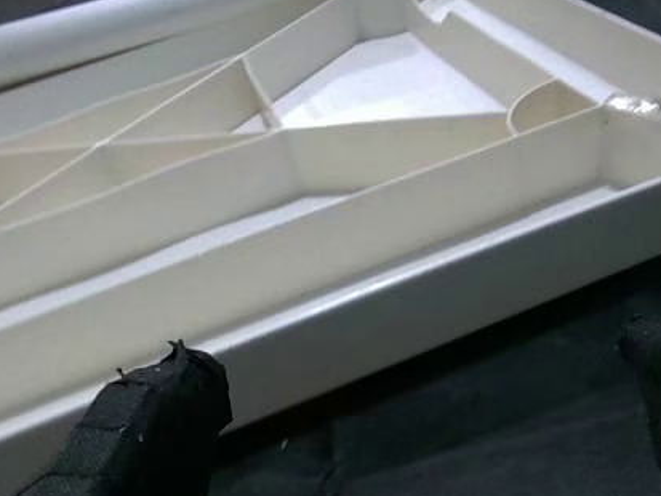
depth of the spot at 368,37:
40.5 centimetres
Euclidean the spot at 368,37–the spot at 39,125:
20.1 centimetres
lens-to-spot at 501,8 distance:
37.9 centimetres
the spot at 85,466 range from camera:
6.8 centimetres
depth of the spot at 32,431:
15.8 centimetres
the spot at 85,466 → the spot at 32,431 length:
10.3 centimetres
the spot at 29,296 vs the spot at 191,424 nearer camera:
the spot at 191,424
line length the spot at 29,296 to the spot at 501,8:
29.2 centimetres
